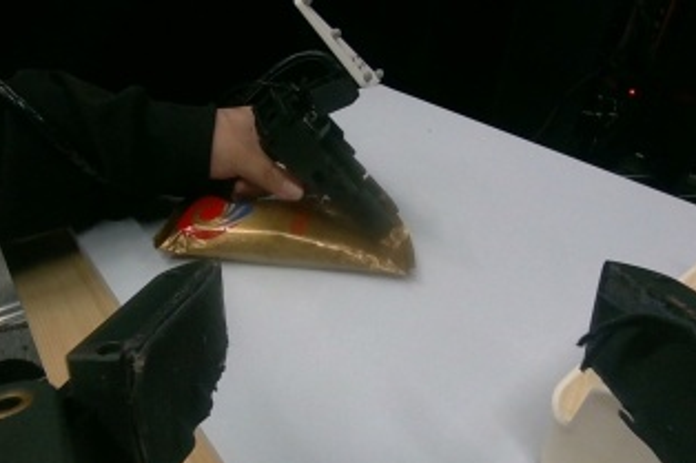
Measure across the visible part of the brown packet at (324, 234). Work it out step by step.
True size: about 19.4 cm
Edge pixels: (168, 220), (411, 242)
Size in the image = sqrt((411 - 168)^2 + (242 - 220)^2) = 244 px
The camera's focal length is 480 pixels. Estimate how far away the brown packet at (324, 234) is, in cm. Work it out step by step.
Distance = focal length * true size / size in the image = 480 * 19.4 / 244 = 38.2 cm
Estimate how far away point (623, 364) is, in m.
0.09
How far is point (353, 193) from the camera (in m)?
0.35
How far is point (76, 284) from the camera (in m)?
0.37
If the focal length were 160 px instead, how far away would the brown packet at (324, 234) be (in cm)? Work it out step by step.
Distance = focal length * true size / size in the image = 160 * 19.4 / 244 = 12.7 cm
